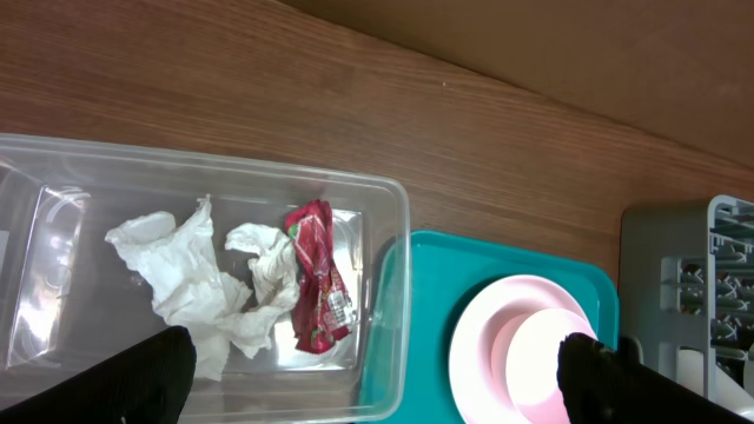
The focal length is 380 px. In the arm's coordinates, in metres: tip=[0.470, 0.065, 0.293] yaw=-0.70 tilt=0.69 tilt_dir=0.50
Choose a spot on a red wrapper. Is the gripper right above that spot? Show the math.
Red wrapper: at (316, 277)
Going straight down, the gripper lands at: (295, 299)
Error right in the image ≈ 0.018 m
Error up in the image ≈ 0.019 m
Image right, in the arm's axes = (cos(yaw), sin(yaw)) = (cos(-0.70), sin(-0.70)) = (0.765, -0.644)
Image up, in the arm's axes = (-sin(yaw), cos(yaw)) = (0.644, 0.765)
Move = error right × image right + error up × image up = 0.018 × (0.765, -0.644) + 0.019 × (0.644, 0.765) = (0.026, 0.003) m
Goal = tip + move = (0.470, 0.065) + (0.026, 0.003) = (0.496, 0.068) m
Distance to move = √(0.026² + 0.003²) = 0.026 m
Lined up (within 0.02 m)? 0.026 ≥ 0.02, so no
